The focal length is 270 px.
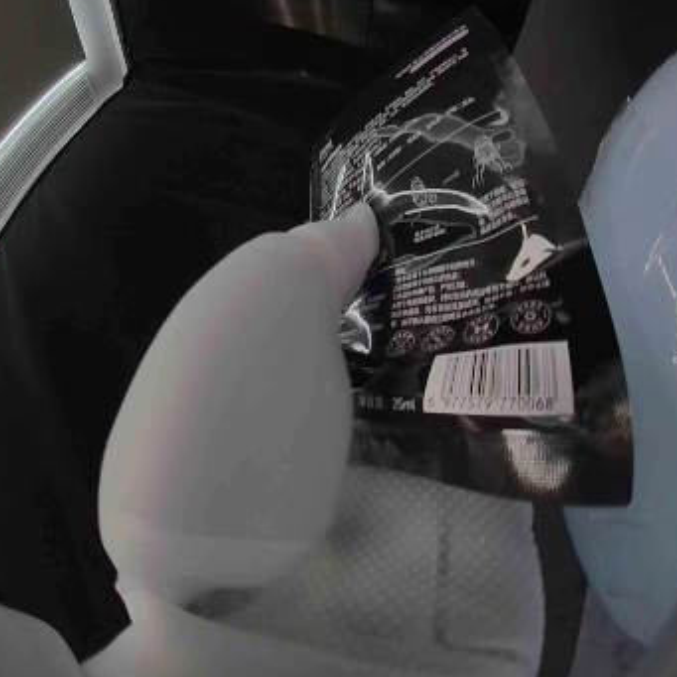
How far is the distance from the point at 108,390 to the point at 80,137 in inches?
40.18

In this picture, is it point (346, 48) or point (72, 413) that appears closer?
point (72, 413)

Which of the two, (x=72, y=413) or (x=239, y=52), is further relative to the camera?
(x=239, y=52)

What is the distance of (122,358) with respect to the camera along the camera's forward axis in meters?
0.52

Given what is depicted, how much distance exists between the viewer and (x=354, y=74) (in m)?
0.84

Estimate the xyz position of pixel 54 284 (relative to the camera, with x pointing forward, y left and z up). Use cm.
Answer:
(51.7, 84.4, 9.3)

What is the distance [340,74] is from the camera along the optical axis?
0.85 metres

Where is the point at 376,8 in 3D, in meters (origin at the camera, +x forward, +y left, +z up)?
(0.633, -0.169, 0.870)

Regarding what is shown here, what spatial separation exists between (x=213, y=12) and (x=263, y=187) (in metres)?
0.67

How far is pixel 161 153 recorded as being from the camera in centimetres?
72.9

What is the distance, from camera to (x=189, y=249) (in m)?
0.64

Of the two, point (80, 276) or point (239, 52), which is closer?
point (80, 276)

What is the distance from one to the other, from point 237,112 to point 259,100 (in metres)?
0.10

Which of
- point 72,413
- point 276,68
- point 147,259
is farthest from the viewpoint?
point 276,68

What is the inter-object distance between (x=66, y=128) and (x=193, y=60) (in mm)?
649

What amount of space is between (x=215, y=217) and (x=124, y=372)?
1.384ft

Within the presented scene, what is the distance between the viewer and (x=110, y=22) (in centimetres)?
54.2

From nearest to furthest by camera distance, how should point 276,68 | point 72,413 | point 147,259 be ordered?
point 72,413, point 147,259, point 276,68

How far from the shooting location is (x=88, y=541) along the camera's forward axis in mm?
381

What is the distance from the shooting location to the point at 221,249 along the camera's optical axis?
0.65m

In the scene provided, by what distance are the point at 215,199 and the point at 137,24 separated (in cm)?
89.1

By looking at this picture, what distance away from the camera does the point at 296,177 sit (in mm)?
772

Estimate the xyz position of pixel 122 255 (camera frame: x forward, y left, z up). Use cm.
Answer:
(59.4, 61.3, 17.3)
